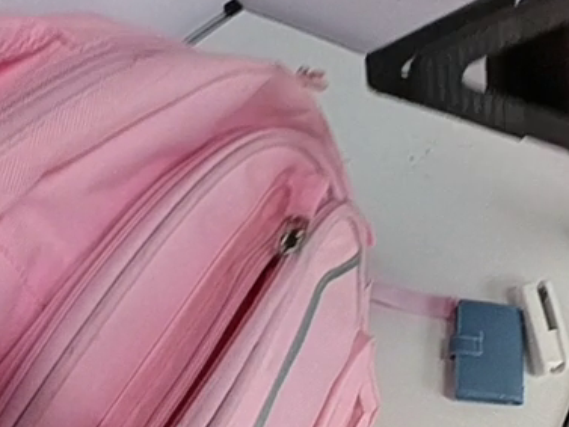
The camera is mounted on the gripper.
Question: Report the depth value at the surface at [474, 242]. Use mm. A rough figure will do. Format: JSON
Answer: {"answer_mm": 570}

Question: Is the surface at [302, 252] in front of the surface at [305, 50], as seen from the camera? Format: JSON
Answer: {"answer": true}

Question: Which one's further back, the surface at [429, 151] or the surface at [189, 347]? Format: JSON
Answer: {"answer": "surface at [429, 151]"}

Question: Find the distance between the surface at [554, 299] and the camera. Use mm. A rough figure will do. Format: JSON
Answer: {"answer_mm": 490}

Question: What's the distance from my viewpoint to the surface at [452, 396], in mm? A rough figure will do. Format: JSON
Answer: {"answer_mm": 463}

